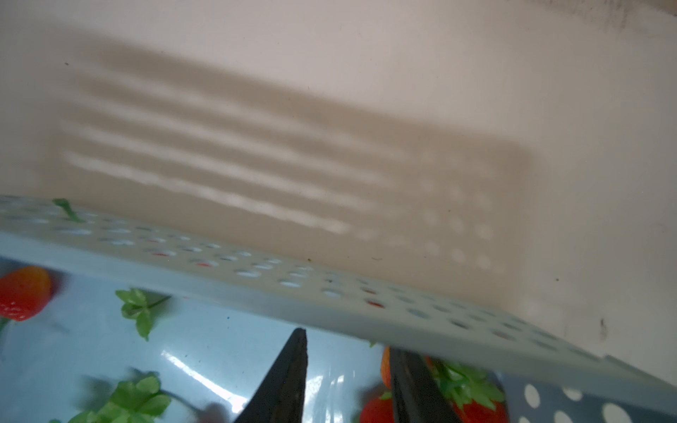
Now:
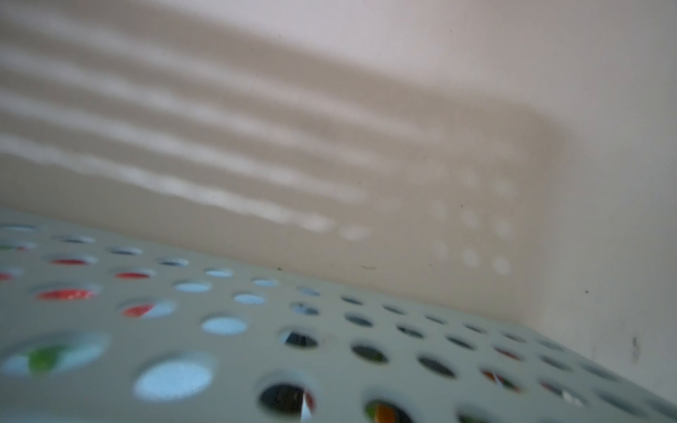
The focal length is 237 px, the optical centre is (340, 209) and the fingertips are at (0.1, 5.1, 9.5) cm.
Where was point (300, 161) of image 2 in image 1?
[324, 180]
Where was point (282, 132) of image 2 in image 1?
[311, 159]
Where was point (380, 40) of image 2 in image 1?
[383, 87]
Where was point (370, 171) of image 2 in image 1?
[377, 187]
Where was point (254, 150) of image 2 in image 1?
[291, 173]
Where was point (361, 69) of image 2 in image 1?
[369, 110]
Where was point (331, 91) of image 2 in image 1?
[347, 128]
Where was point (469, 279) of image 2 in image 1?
[457, 272]
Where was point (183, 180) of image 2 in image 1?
[242, 196]
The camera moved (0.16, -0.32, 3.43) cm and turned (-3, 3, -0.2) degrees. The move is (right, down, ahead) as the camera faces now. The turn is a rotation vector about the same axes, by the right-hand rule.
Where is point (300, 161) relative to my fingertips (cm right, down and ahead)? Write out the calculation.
Match in image 1: (324, 180)
Lens distortion: small, but non-square pixels can throw off triangulation
Estimated depth ≈ 10.3 cm
Right of the camera ≈ -1.7 cm
Down from the camera ≈ -1.9 cm
From the fingertips = (right, down, depth) - fingertips = (-1.7, -1.9, 10.3) - (0.1, 5.1, 9.5) = (-1.8, -7.0, 0.8) cm
Between the fingers? no
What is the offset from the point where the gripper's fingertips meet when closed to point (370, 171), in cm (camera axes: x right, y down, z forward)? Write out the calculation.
Match in image 1: (377, 187)
Lens distortion: small
Without the rotation = (377, 187) rotated by (3, -3, 0.2) degrees = (365, 175)
Parallax in x = 365 - 370 = -5 px, too small to triangulate
Estimated depth ≈ 10.6 cm
Right of the camera = (x - centre x) × depth / focal length = (370 - 340) × 10.6 / 237 = 1.3 cm
Down from the camera = (y - centre y) × depth / focal length = (171 - 209) × 10.6 / 237 = -1.7 cm
From the fingertips = (right, down, depth) - fingertips = (1.3, -1.7, 10.6) - (0.1, 5.1, 9.5) = (1.2, -6.8, 1.1) cm
Between the fingers? no
